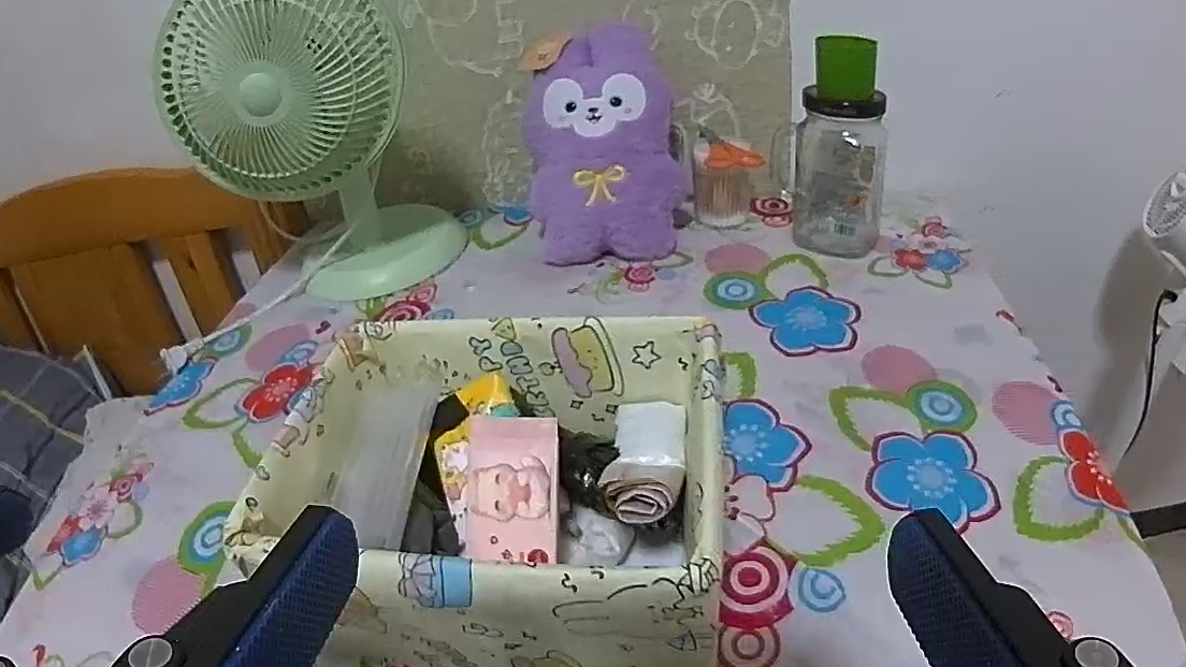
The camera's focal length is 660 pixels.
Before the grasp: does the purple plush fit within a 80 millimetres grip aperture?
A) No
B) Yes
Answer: A
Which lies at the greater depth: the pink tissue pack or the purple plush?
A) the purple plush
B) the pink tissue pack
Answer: A
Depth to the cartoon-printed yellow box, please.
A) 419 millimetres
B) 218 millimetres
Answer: B
